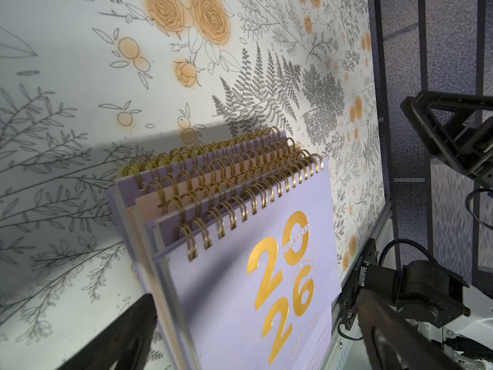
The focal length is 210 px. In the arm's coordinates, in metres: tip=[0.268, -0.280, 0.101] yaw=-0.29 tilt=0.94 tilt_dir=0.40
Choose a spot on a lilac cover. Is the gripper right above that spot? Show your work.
Lilac cover: pixel (210, 288)
Going straight down, the gripper lands at: (231, 290)
Gap right in the image ≈ -0.013 m
Gap up in the image ≈ 0.005 m
Image right, in the arm's axes = (cos(yaw), sin(yaw)) = (cos(-0.29), sin(-0.29)) = (0.958, -0.286)
Image up, in the arm's axes = (-sin(yaw), cos(yaw)) = (0.286, 0.958)
Move = gap right · image right + gap up · image up = -0.013 · (0.958, -0.286) + 0.005 · (0.286, 0.958) = (-0.011, 0.009) m
Goal = tip + move = (0.268, -0.280) + (-0.011, 0.009) = (0.257, -0.271) m
Distance to move = √((-0.011)² + 0.009²) = 0.014 m
Lined up (within 0.02 m)? 0.014 < 0.02, so yes
